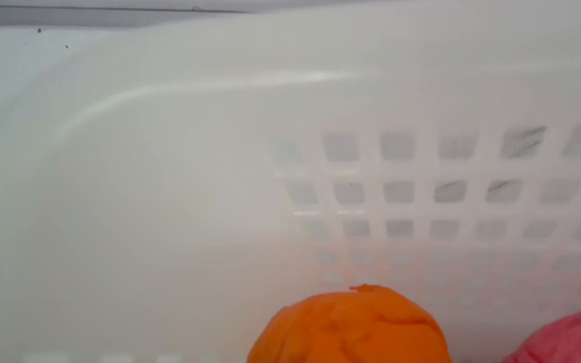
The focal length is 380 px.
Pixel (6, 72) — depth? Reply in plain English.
I'd estimate 25.3 cm.
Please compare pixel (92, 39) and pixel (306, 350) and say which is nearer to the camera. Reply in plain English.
That's pixel (306, 350).
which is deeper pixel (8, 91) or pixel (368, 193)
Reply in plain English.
Pixel (8, 91) is further away.
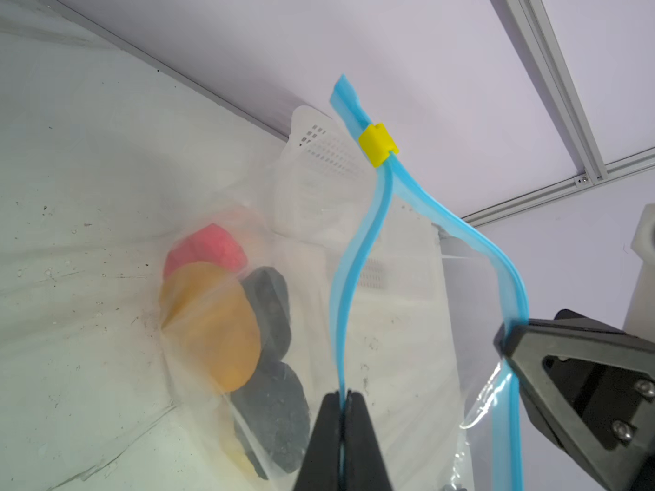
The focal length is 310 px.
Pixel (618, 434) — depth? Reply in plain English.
I'd estimate 13.8 cm.
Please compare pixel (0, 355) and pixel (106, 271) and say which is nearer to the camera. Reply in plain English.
That's pixel (0, 355).
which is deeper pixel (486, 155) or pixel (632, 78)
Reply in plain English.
Pixel (486, 155) is further away.
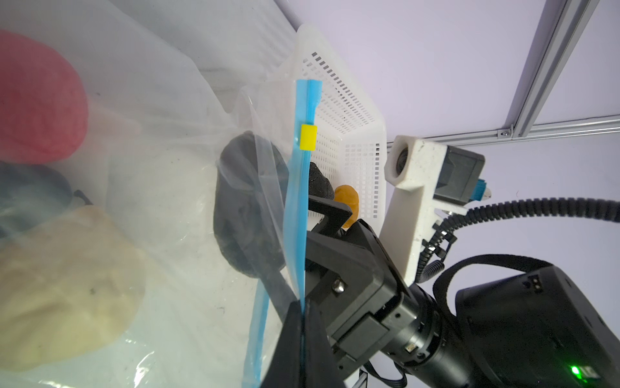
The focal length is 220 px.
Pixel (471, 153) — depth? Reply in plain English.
I'd estimate 12.8 cm.
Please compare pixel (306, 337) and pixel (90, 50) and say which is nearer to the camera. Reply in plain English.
That's pixel (306, 337).
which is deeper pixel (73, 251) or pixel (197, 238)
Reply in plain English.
Pixel (197, 238) is further away.
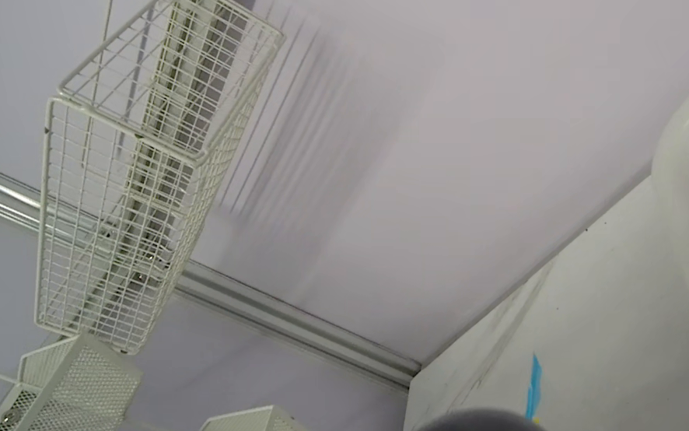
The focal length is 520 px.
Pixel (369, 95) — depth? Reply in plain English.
I'd estimate 48.4 cm.
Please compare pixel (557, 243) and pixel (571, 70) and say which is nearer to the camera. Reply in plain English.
That's pixel (571, 70).
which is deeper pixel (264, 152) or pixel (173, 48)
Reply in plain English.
Pixel (264, 152) is further away.
